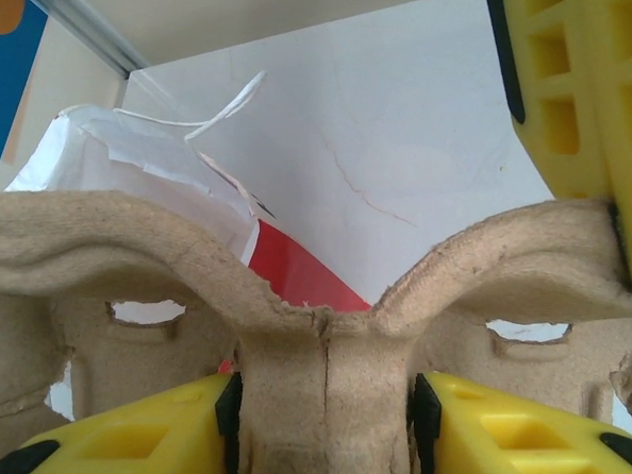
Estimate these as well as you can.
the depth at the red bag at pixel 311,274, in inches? 11 inches.
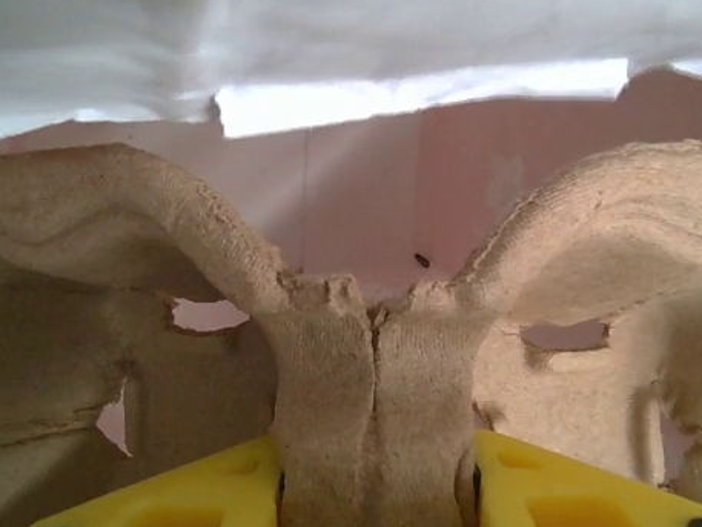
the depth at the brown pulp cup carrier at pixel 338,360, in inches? 3 inches.
